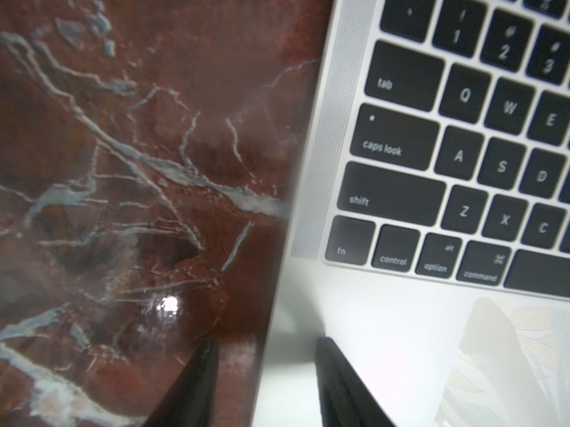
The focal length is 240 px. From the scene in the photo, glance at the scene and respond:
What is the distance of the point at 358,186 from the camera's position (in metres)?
0.091

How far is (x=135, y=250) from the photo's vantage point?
86mm

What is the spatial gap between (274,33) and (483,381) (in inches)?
6.64

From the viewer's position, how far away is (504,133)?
9.5 cm

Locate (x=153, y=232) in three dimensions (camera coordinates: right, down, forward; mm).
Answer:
(-50, 7, 86)

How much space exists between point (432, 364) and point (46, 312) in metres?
0.162

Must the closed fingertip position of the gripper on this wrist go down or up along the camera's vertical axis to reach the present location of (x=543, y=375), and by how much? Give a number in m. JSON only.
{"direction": "down", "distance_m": 0.024}

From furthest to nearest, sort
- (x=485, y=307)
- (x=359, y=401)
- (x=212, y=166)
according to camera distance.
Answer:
(x=485, y=307) > (x=212, y=166) > (x=359, y=401)

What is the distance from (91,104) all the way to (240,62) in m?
0.052

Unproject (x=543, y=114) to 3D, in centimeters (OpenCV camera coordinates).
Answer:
(9.5, -3.5, 9.6)

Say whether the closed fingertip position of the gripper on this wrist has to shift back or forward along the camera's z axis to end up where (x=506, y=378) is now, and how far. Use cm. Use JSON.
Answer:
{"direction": "forward", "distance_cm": 2.8}

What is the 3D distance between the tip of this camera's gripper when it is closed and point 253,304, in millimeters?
16

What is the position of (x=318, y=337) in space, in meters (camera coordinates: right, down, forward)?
(0.014, 0.049, 0.102)

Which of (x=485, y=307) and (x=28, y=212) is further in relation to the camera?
(x=485, y=307)

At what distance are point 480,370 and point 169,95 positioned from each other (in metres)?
0.174

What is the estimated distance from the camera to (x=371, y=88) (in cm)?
8.4

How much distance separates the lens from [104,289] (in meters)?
0.087

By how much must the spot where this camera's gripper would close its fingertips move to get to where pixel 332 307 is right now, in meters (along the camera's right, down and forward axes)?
(0.027, -0.014, 0.004)

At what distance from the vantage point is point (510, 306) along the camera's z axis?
11.3 centimetres

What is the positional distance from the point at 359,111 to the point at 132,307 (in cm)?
11.0

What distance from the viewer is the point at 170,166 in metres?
0.083

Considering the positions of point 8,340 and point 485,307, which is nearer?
point 8,340

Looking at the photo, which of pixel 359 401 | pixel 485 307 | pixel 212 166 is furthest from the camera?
pixel 485 307

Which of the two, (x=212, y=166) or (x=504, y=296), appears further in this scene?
(x=504, y=296)

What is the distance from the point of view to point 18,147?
7.3 centimetres

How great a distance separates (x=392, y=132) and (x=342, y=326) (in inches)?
2.90

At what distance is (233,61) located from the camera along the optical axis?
0.264ft
